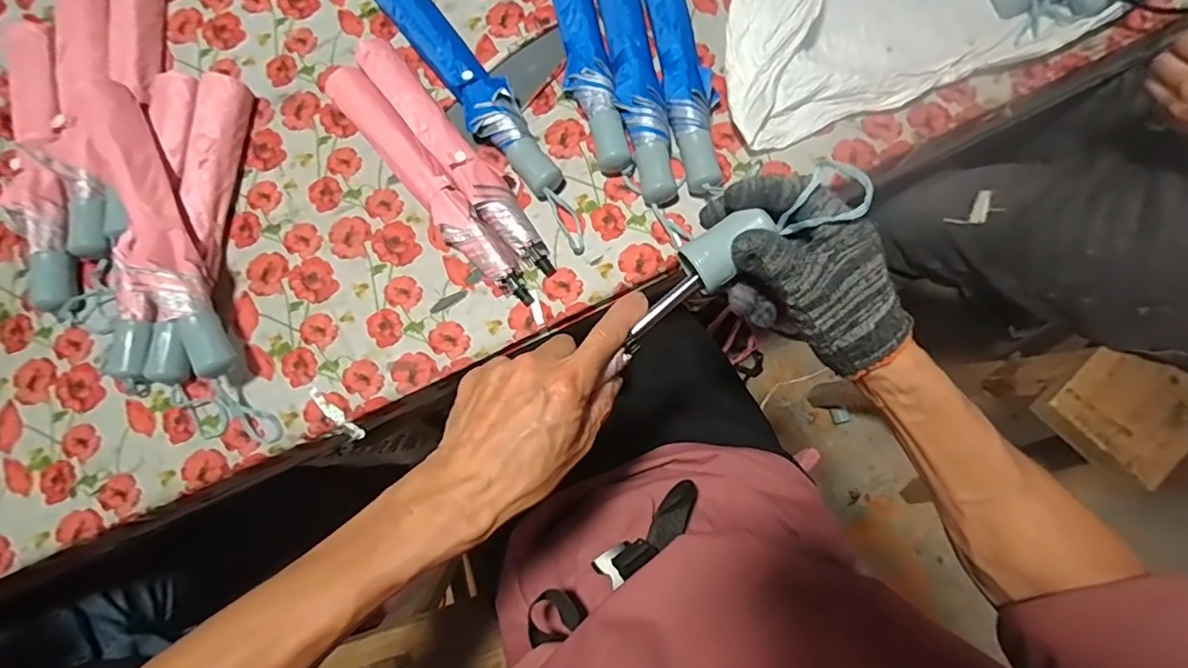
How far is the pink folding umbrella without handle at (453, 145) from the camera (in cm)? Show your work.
Edge pixels: (366, 40), (553, 274)
Real size ≈ 32.6 cm
Size in the image = √((553 − 366)² + (274 − 40)²) = 300 px
Focal length ≈ 550 px
Distance from the camera = focal length × real size ÷ size in the image = 550 × 32.6 ÷ 300 = 59.8 cm
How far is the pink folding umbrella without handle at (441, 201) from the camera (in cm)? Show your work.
Edge pixels: (337, 69), (528, 306)
Real size ≈ 33.0 cm
Size in the image = √((528 − 337)² + (306 − 69)²) = 304 px
Distance from the camera = focal length × real size ÷ size in the image = 550 × 33.0 ÷ 304 = 59.7 cm
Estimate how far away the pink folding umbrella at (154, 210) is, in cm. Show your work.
Edge pixels: (205, 76), (216, 377)
Real size ≈ 30.1 cm
Size in the image = √((216 − 205)² + (377 − 76)²) = 301 px
Distance from the camera = focal length × real size ÷ size in the image = 550 × 30.1 ÷ 301 = 55.0 cm
